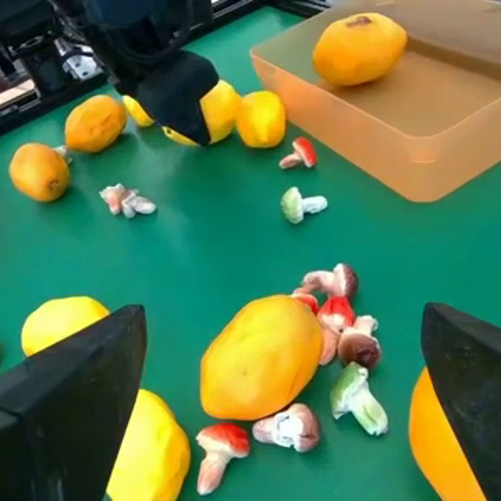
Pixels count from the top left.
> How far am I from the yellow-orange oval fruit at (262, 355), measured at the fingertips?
0.132 m
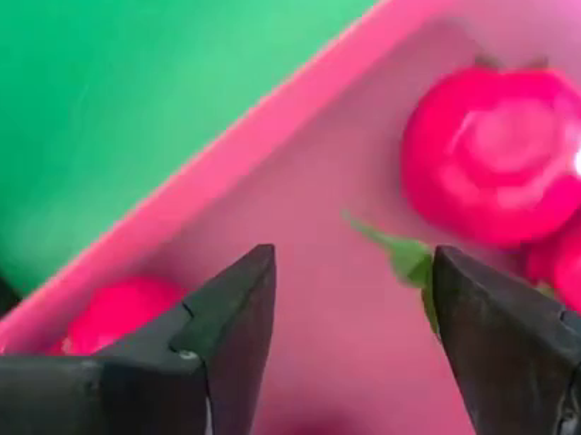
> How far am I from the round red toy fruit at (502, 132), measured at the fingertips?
0.085 m
